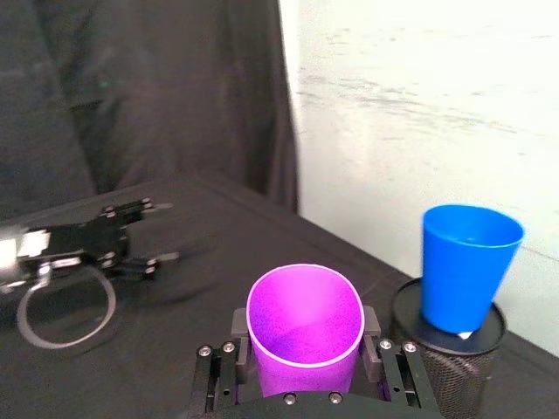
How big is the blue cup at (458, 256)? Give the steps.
Physical size ≈ 9.4 cm
Edge pixels: (429, 321), (481, 208)
Size in the image = √((481 - 429)² + (321 - 208)²) = 124 px
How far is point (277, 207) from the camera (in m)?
0.66
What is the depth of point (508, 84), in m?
0.52
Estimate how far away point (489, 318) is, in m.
0.26
